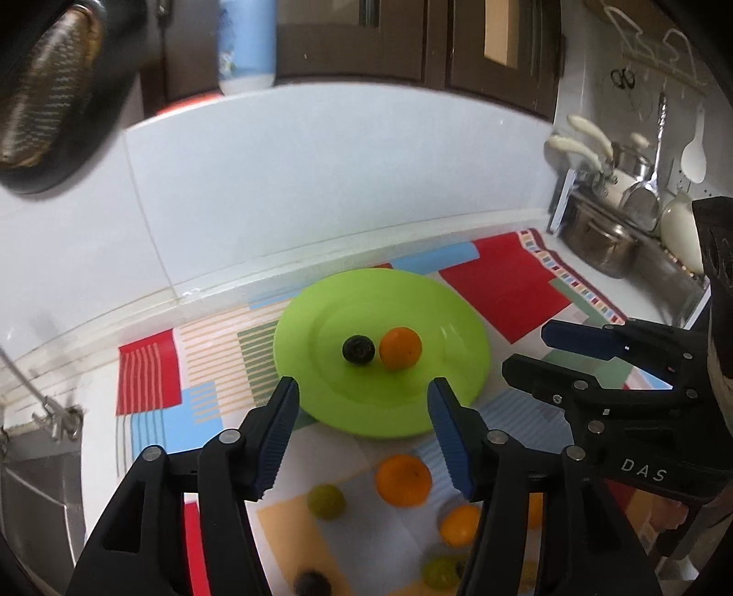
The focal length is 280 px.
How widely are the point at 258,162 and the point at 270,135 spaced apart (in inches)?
1.15

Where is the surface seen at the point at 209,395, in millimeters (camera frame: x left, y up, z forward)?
(150, -82, 237)

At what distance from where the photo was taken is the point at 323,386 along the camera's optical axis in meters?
0.240

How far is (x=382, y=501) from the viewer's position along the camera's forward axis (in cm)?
17.7

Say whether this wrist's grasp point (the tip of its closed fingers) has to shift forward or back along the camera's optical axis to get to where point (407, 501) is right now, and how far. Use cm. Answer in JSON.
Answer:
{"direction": "forward", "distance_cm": 2.9}

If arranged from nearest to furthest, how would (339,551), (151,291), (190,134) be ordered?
(339,551) → (190,134) → (151,291)

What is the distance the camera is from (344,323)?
303mm

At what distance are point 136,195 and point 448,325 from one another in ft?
1.159

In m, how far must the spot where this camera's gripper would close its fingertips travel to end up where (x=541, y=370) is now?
0.089

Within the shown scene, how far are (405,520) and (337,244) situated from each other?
0.985ft

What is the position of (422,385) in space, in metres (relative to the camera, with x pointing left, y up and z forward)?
(-0.055, -0.068, 0.250)

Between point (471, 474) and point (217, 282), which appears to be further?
point (217, 282)

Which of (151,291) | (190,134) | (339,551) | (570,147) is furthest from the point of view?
(570,147)

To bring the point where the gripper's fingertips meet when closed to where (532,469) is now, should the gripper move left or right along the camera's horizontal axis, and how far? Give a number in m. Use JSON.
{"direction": "right", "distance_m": 0.049}

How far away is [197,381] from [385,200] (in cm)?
30.0

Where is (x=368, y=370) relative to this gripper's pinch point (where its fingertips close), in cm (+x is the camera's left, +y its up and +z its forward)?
(-0.5, -2.1, 13.2)

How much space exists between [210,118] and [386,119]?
0.183 m

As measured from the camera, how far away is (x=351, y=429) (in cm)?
20.4

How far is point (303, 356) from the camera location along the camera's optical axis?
26.2 centimetres

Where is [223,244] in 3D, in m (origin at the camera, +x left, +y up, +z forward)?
(0.150, 0.072, 0.270)

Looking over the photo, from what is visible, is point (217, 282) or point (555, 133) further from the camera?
point (555, 133)

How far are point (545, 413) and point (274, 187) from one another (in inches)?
14.11

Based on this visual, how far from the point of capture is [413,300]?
0.327m

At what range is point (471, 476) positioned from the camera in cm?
6.4

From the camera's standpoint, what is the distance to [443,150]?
31.3cm

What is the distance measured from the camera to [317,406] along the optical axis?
0.721ft

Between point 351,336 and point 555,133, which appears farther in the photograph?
point 555,133
